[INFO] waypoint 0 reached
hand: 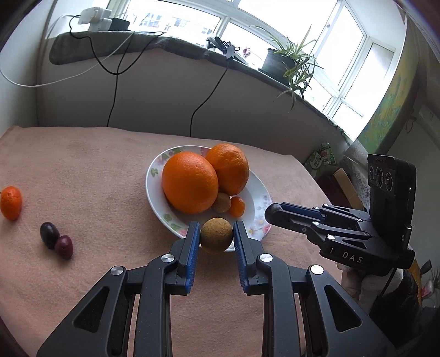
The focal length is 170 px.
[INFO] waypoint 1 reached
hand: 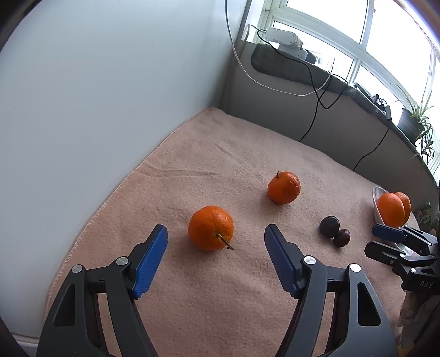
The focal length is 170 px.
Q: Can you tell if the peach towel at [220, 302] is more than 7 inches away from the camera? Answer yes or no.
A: No
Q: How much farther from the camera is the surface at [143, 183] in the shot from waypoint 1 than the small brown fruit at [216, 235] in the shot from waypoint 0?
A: 2 inches
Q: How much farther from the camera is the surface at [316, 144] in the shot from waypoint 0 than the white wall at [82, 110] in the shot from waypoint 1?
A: 27 inches
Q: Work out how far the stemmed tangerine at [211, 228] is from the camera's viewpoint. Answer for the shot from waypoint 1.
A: 5 inches
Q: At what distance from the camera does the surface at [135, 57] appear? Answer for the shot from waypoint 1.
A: 4 inches
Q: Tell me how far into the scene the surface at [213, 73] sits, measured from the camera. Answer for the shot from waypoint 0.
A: 15 inches
